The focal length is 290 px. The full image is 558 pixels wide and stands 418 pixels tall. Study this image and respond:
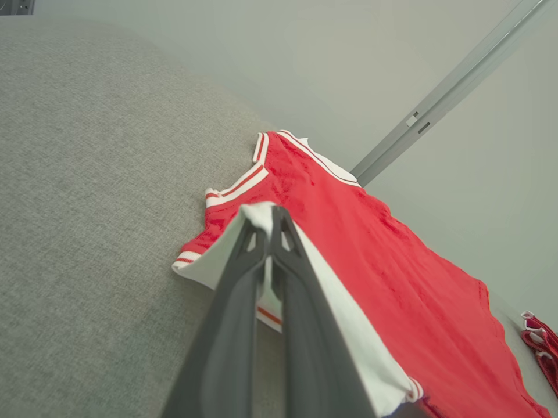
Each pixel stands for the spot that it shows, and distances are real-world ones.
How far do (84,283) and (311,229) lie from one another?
180 millimetres

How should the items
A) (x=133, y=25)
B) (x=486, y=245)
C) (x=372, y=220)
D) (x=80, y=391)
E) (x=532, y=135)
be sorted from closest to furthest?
(x=80, y=391) → (x=372, y=220) → (x=133, y=25) → (x=532, y=135) → (x=486, y=245)

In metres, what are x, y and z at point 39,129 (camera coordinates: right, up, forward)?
(-0.165, 0.055, 0.179)

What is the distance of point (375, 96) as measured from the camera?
2.335 ft

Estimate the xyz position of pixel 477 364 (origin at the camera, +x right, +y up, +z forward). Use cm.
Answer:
(19.4, -15.3, 28.7)

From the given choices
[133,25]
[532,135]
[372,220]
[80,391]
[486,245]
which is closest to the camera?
[80,391]

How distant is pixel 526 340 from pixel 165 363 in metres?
0.586

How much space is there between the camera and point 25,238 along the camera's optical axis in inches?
5.45

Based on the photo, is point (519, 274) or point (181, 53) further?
point (519, 274)

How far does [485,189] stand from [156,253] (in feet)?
3.033

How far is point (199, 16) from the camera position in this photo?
0.644 meters

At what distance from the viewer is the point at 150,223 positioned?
0.188m

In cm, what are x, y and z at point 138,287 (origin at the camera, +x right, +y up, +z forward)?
(-8.1, -4.5, 15.9)

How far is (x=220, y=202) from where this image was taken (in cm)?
22.8

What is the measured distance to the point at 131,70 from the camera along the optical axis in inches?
11.69

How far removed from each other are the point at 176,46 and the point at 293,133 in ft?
1.232

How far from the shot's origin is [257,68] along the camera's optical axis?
699 mm

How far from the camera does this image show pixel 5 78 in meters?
0.189

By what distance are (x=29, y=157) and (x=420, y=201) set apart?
91.0cm

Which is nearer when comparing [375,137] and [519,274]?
[375,137]

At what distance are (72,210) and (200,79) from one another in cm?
30.7

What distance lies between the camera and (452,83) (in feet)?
2.227

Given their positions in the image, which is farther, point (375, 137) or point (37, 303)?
point (375, 137)
